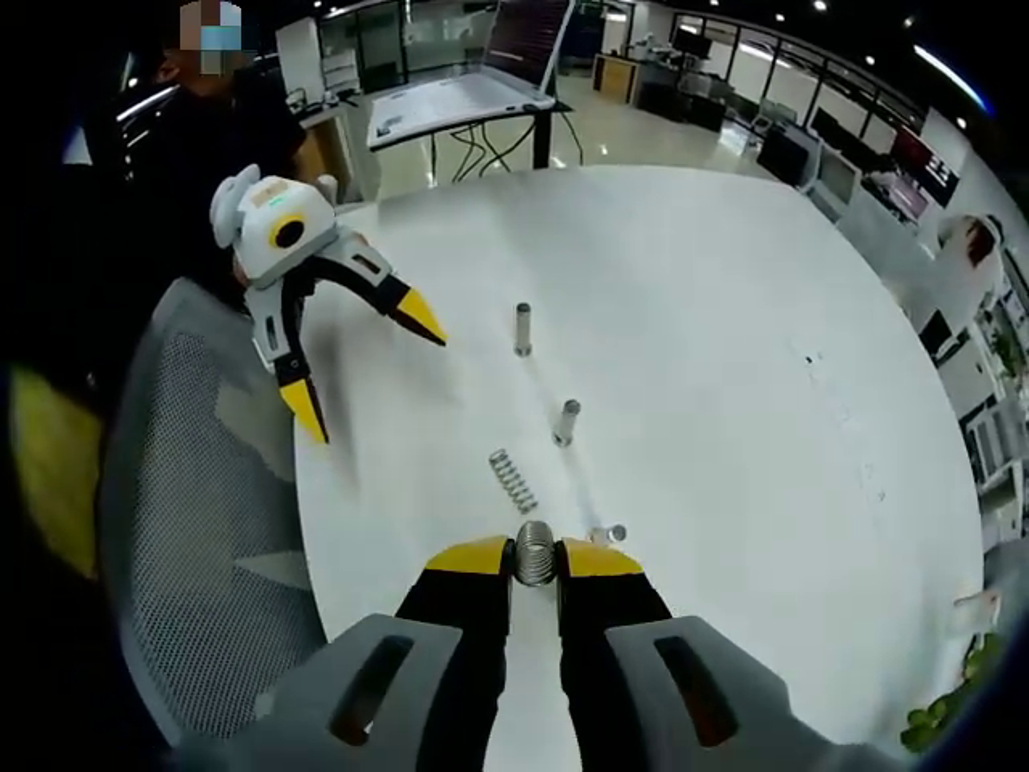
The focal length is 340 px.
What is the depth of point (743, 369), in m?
0.315
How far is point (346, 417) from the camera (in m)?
0.280
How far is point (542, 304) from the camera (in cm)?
34.6
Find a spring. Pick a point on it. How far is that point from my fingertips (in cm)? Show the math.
Where the fingertips would meet: at (537, 548), depth ~ 12.5 cm
Spring: at (505, 470), depth ~ 25.8 cm
Ahead = object depth - fingertip depth = 25.8 - 12.5 = 13.3 cm
Right of the fingertips ~ -2.1 cm
Down from the fingertips ~ -0.1 cm
Distance = sqrt(ahead**2 + right**2 + down**2) = sqrt(13.3**2 + (-2.1)**2 + (-0.1)**2) = 13.5 cm
